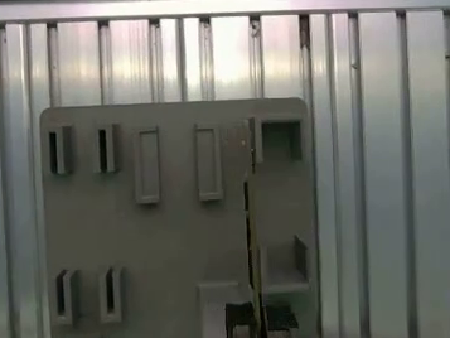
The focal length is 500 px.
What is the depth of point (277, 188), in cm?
39.2
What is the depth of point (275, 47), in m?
0.398
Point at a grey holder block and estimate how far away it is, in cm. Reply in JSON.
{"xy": [207, 134], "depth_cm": 38.1}
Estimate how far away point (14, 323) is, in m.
0.392
